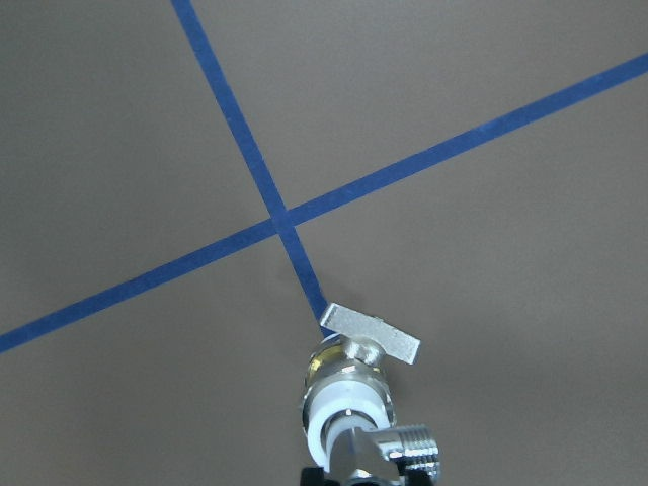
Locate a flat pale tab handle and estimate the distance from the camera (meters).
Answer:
(370, 336), 0.218 meters

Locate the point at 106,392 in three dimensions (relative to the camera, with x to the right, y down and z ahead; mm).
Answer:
(-130, 90, 279)

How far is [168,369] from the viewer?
276 millimetres

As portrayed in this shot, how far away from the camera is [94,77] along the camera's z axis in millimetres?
262

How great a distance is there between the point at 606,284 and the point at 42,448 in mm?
348

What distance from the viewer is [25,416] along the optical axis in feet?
0.923

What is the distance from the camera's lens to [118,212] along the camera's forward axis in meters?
0.269

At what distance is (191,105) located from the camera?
26.2 cm

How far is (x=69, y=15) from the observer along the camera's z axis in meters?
0.259

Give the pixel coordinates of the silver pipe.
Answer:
(391, 453)

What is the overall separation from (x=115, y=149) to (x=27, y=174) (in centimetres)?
5.4

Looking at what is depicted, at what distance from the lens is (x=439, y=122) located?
260mm

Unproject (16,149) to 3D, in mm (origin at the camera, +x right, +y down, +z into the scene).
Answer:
(-176, -53, 267)

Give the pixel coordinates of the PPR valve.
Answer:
(350, 389)

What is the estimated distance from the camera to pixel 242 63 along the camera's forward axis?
0.851 feet

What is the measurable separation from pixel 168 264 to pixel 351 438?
15.9 centimetres
